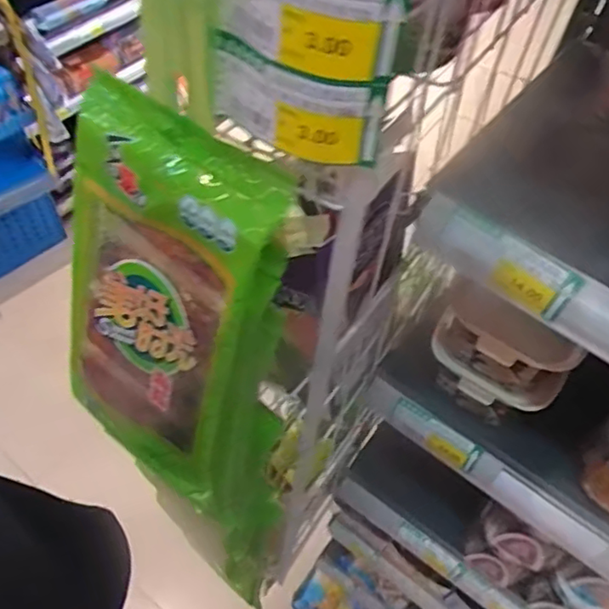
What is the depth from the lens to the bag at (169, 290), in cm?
37.0
